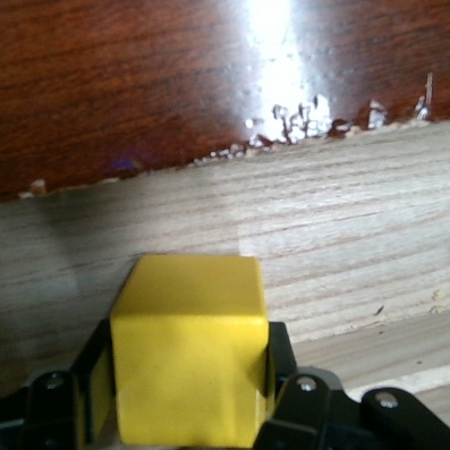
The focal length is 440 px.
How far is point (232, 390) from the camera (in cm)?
13.7
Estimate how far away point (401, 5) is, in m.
0.103
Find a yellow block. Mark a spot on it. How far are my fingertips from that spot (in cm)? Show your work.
Where the fingertips would meet: at (195, 346), depth ≈ 16.4 cm
Yellow block: at (189, 325), depth ≈ 13.4 cm
Forward = object depth - fingertip depth = 13.4 - 16.4 = -3.0 cm
Right of the fingertips ≈ 0.0 cm
Down from the fingertips ≈ -1.7 cm
Straight-line distance = √(forward² + right² + down²) = √((-3.0)² + 0.0² + (-1.7)²) = 3.4 cm
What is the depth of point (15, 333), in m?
0.186
